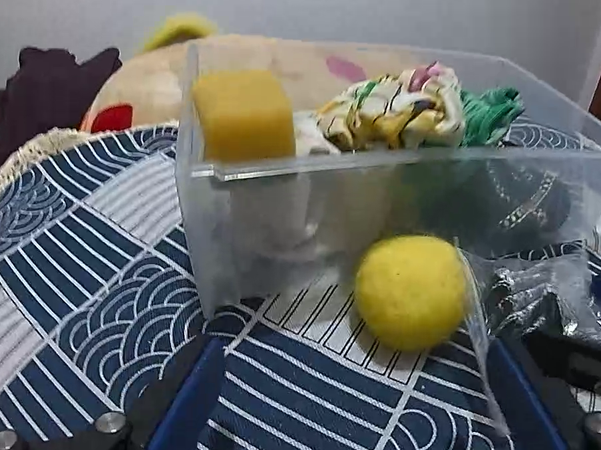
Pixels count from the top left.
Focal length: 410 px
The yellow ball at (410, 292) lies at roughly 15.5 cm from the camera.
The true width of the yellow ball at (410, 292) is 4.7 cm.
